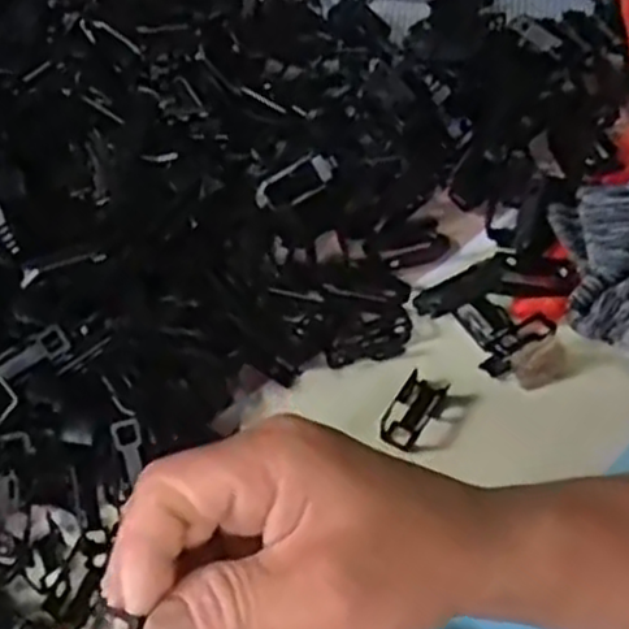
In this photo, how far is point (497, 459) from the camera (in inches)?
17.06

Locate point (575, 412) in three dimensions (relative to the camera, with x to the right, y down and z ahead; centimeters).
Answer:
(12.8, 4.8, 44.7)

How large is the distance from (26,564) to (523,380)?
0.25 m

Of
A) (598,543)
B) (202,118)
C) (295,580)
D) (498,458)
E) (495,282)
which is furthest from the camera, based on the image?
(202,118)

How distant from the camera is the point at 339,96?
0.58 m

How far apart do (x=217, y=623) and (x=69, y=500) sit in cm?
16.9

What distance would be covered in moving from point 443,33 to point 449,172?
143mm

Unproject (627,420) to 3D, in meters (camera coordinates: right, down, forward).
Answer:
(0.153, 0.052, 0.444)

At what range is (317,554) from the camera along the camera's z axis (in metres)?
0.27

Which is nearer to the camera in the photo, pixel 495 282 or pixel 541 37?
pixel 495 282

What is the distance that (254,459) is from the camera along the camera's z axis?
0.911 feet

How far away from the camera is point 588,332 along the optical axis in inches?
17.92

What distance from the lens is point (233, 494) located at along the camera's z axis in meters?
0.27

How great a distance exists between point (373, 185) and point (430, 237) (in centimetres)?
4.4

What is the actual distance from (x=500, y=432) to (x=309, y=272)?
13.5 cm

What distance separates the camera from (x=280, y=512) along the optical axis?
0.911ft

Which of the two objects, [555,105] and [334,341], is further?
[555,105]

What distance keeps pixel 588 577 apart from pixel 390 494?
80 mm

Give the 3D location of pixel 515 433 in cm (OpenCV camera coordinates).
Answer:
(9.8, 5.8, 44.2)

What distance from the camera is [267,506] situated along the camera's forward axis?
0.28 metres

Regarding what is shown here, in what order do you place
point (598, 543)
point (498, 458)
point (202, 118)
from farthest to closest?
point (202, 118) → point (498, 458) → point (598, 543)

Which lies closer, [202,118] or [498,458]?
[498,458]

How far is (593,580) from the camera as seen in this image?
30.8 centimetres
